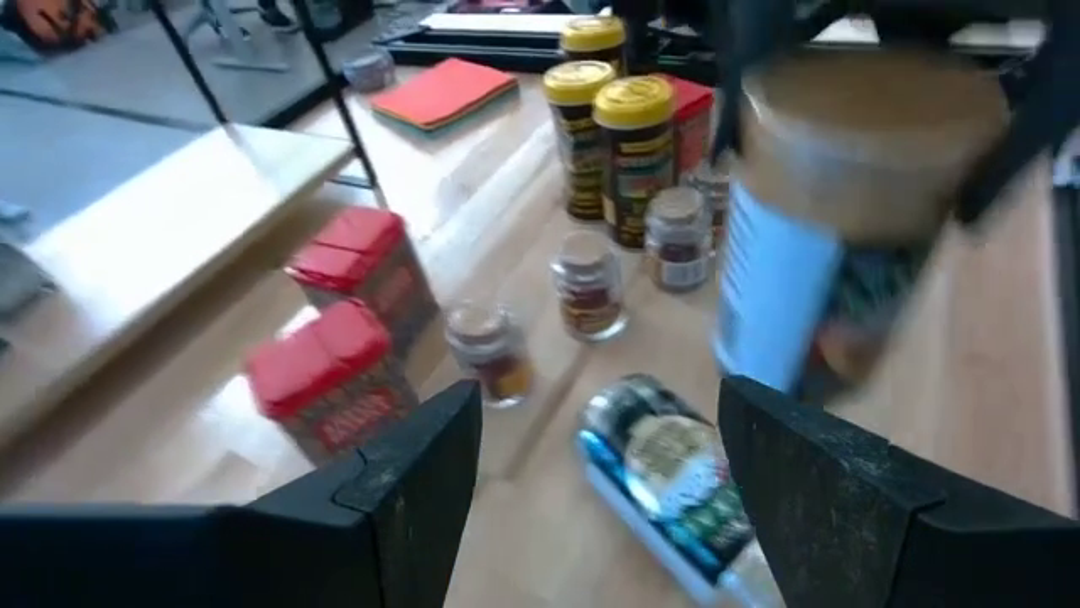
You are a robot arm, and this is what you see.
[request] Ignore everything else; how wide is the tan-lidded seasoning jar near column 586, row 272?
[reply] For the tan-lidded seasoning jar near column 586, row 272, the width is 0.037m.
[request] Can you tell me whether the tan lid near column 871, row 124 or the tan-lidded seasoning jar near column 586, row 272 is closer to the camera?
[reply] The tan lid near column 871, row 124 and the tan-lidded seasoning jar near column 586, row 272 differ in depth, and the closer of them is the tan lid.
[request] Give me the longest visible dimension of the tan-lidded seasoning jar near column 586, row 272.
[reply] Measured along its longest side, the tan-lidded seasoning jar near column 586, row 272 is about 0.068m.
